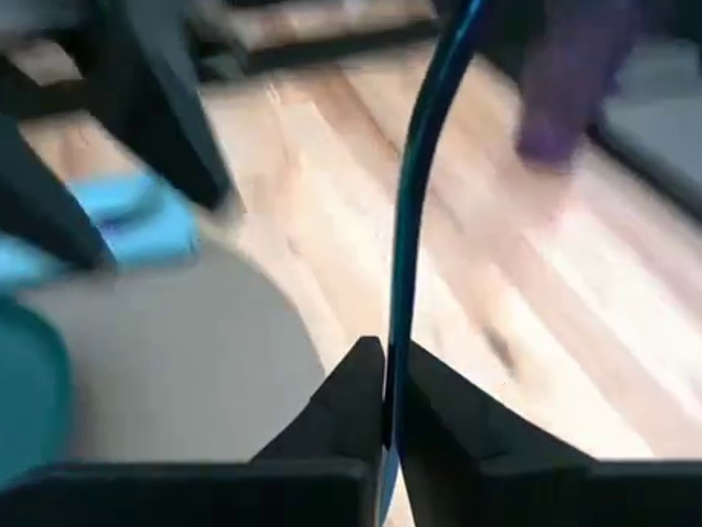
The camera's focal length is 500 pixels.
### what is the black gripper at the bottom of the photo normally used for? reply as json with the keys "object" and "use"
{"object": "black gripper", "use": "grasping and holding objects"}

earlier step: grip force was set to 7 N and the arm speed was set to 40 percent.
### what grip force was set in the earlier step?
the grip force was set to 7 N.

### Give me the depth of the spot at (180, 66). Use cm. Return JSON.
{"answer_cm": 13.7}

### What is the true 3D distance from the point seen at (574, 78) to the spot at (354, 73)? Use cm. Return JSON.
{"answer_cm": 27.7}

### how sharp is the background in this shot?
very blurry

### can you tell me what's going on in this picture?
a dark gripper is holding a thin, shiny blue object above a wooden surface, with a grey rounded shape, some teal and light blue items and a purple thing blurred behind it.

